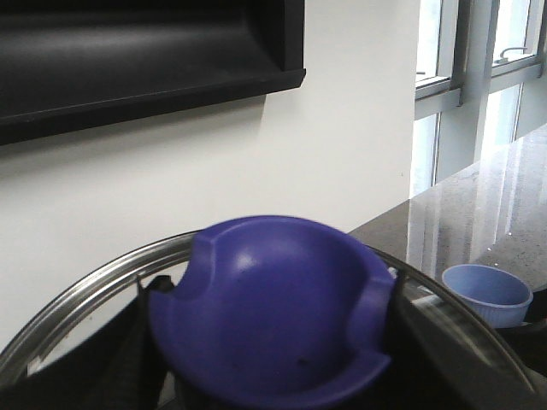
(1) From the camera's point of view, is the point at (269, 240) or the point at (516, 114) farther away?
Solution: My answer is the point at (516, 114).
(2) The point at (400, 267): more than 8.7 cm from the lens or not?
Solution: Yes.
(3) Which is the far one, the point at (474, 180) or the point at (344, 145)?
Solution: The farther one is the point at (474, 180).
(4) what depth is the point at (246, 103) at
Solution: 57.0 cm from the camera.
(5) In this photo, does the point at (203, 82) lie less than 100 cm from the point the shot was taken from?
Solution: Yes.
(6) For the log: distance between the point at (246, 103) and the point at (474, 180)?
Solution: I'd say 67.4 cm.
